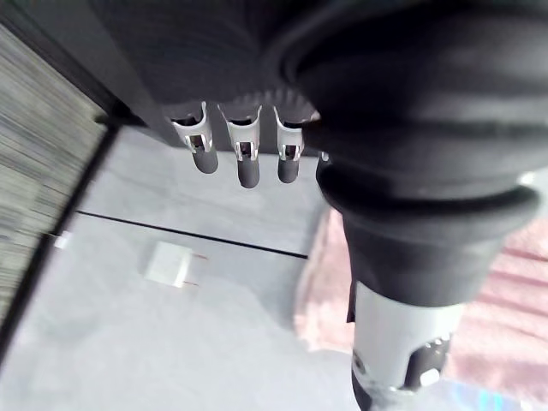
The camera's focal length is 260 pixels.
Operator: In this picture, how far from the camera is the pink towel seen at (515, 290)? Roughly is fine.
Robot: About 13 in from the camera.
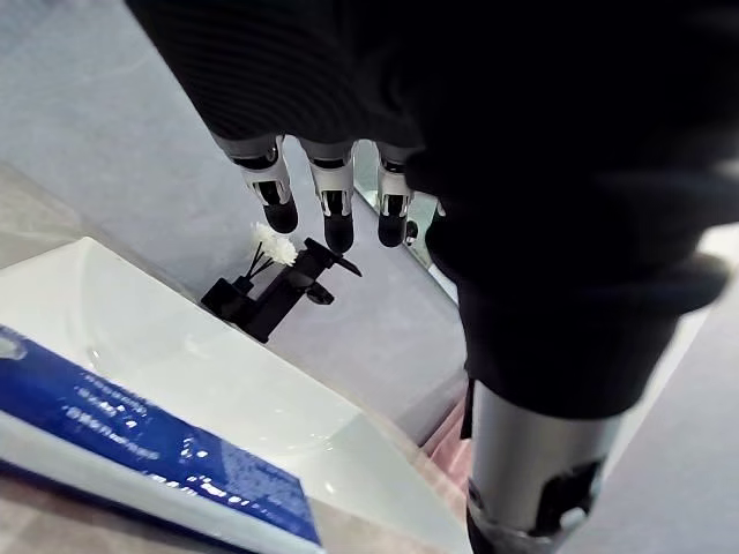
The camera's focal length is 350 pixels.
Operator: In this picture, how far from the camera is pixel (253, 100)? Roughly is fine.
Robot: About 3 in from the camera.
